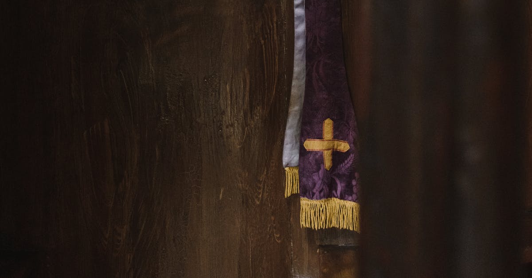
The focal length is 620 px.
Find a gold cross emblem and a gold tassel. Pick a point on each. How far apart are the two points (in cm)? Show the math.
Gold cross emblem: at (326, 144), depth ≈ 114.8 cm
Gold tassel: at (330, 214), depth ≈ 116.5 cm
Offset across the image ≈ 13.2 cm
Depth offset = 116.5 − 114.8 = 1.7 cm
Distance = √(offset across the image² + depth offset²) = √(13.2² + 1.7²) = 13.3 cm
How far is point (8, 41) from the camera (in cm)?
123.0
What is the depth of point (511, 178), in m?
0.450
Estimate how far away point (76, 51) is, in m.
1.239
